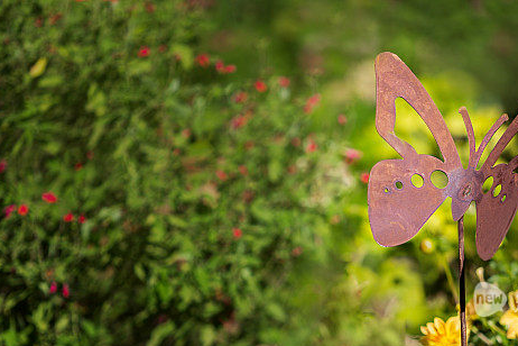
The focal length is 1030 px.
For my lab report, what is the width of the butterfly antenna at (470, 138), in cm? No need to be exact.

About 1 centimeter across.

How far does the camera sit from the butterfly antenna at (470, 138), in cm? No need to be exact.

About 113 centimeters.

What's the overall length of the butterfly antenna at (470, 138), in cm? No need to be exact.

Around 7 centimeters, longest side.

